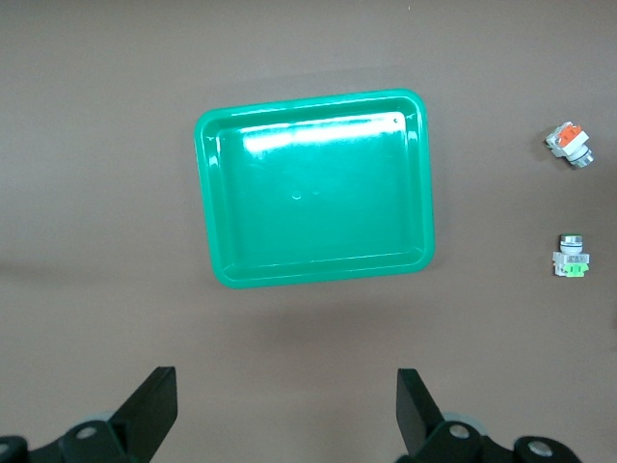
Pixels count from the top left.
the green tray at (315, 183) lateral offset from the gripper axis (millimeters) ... right 16
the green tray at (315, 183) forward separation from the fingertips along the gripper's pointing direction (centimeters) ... 41.5
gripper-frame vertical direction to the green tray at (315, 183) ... up
